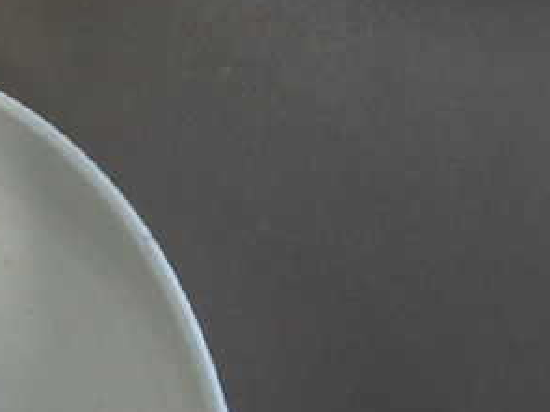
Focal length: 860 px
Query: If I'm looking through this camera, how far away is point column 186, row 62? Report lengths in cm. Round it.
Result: The camera is 19 centimeters from point column 186, row 62.
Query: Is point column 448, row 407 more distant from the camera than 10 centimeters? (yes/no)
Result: yes
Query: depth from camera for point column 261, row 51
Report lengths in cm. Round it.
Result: Roughly 19 centimeters from the viewpoint.
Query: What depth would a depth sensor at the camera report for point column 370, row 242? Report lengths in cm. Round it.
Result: Estimated at 19 centimeters.
